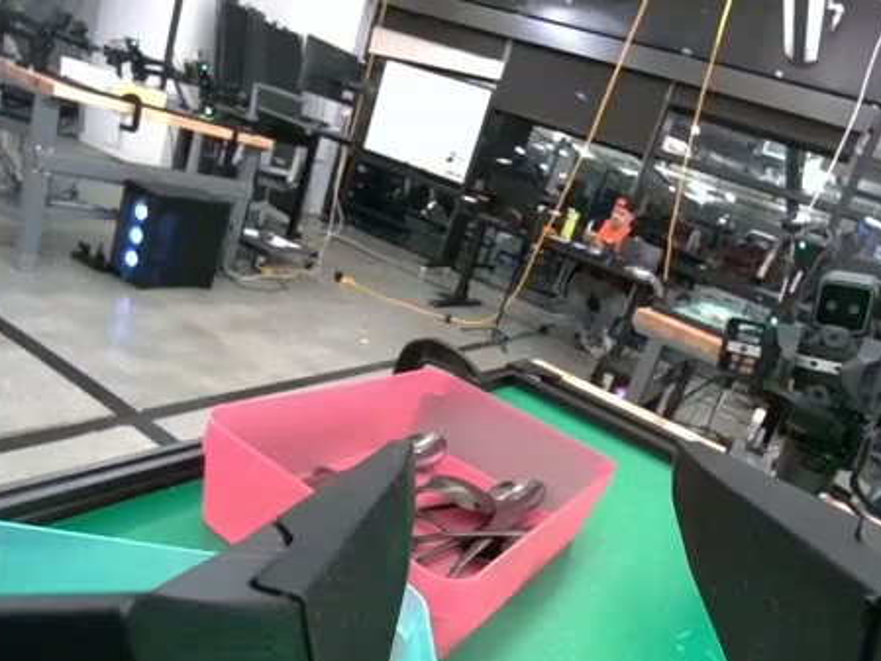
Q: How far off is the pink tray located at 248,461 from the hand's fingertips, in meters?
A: approx. 0.267m
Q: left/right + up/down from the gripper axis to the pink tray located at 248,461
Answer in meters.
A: left: 0.138m, down: 0.111m
